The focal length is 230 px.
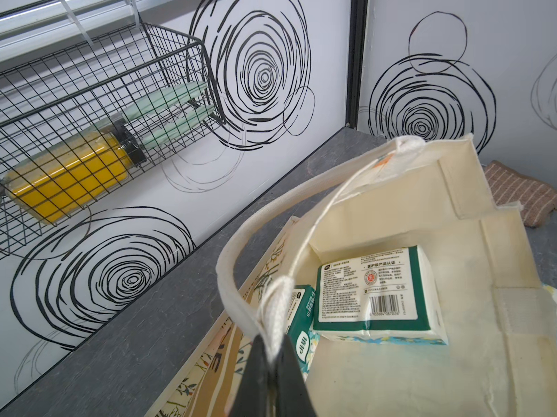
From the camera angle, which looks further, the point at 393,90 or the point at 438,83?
the point at 393,90

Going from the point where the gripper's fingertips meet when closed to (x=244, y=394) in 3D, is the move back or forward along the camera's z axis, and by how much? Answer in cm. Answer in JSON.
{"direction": "back", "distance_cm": 3.2}

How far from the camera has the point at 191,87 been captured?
255 mm

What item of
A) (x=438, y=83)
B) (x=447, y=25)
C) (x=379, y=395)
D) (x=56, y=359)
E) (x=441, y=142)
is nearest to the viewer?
(x=441, y=142)

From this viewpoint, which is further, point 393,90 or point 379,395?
point 393,90

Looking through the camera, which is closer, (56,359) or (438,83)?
(56,359)

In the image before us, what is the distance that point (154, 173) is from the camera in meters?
0.447

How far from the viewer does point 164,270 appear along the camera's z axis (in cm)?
54.3

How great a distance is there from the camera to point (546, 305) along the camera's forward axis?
211 mm

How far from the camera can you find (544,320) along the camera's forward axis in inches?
8.21

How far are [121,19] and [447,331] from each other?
516 millimetres

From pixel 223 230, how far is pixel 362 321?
385 millimetres

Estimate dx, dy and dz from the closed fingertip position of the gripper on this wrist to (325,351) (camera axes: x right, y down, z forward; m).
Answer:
(0.066, 0.129, 0.220)

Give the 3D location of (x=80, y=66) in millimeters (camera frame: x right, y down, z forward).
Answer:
(-253, -170, 294)

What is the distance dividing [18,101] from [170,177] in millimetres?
229

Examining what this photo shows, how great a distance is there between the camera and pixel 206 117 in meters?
0.281

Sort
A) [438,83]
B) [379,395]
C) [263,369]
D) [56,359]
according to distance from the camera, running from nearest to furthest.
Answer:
[263,369]
[379,395]
[56,359]
[438,83]

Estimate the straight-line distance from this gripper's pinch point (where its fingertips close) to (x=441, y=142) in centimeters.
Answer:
22.7

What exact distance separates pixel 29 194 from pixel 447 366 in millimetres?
417

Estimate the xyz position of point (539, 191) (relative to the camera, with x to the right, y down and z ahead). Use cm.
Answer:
(51.1, -3.1, 47.1)

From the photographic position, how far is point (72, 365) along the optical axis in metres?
0.420

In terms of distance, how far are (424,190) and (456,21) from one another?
459mm

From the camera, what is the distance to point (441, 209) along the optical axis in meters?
0.262

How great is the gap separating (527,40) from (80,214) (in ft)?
2.778

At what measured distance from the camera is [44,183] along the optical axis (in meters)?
0.193

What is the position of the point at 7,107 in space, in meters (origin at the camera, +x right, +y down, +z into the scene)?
(-0.316, -0.110, 0.264)

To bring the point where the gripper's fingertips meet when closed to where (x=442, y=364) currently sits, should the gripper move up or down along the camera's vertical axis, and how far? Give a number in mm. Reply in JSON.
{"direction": "down", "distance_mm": 99}
